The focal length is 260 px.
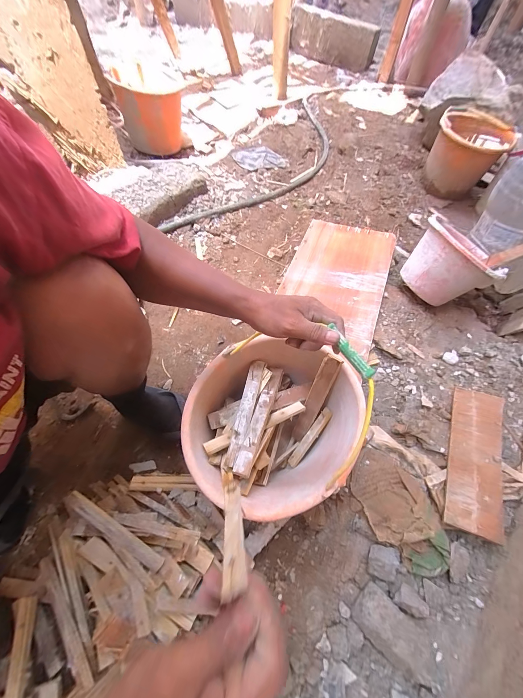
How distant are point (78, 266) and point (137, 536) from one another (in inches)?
17.04

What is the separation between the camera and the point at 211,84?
1.927 meters

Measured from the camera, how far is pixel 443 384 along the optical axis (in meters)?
0.683

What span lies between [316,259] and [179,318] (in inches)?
20.12

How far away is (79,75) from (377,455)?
4.601 feet

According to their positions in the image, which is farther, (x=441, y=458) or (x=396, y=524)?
(x=441, y=458)

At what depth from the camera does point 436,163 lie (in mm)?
1182

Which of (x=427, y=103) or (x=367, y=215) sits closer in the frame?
(x=367, y=215)

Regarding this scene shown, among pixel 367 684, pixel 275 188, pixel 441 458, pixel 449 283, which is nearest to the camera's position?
pixel 367 684

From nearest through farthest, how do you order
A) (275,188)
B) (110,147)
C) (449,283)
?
(449,283) → (110,147) → (275,188)

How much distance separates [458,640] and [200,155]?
6.125ft

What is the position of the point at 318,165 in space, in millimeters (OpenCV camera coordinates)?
(289, -910, 1341)

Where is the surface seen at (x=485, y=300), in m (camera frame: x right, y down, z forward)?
(0.749, -0.158, 0.862)

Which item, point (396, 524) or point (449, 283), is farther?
point (449, 283)

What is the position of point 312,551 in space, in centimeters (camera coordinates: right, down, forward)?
(10.7, 42.3, 51.2)

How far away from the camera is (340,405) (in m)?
0.496

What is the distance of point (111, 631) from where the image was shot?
37.7 centimetres

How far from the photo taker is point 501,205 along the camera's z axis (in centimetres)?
77.1

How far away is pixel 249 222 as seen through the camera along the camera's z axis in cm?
108.9

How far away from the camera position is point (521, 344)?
0.753 metres

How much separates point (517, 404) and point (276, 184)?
1254mm

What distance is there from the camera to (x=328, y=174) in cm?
131.2

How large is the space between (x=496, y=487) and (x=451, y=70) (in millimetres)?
1853
